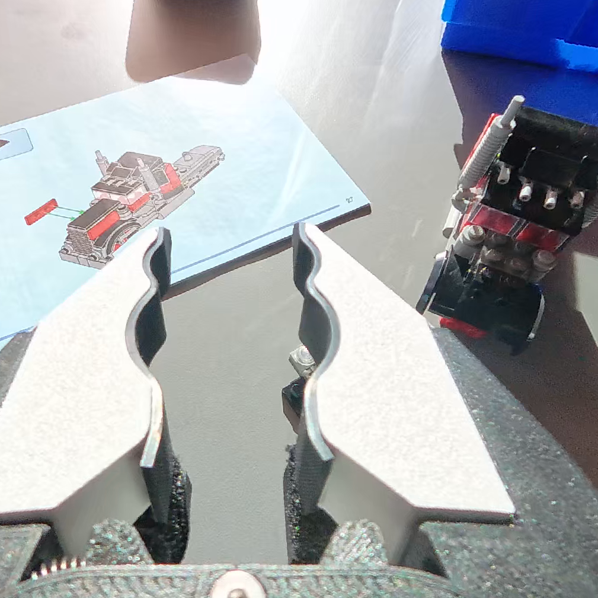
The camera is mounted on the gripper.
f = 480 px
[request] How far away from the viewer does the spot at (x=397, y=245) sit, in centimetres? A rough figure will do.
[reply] 21 centimetres
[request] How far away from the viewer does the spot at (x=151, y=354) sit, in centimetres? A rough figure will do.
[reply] 11 centimetres
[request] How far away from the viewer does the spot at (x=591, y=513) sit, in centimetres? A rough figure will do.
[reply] 7 centimetres
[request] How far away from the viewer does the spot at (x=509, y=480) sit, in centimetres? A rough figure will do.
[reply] 7 centimetres
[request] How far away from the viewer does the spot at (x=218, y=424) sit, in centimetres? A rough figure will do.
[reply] 17 centimetres
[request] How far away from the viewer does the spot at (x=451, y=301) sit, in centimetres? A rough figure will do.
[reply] 18 centimetres
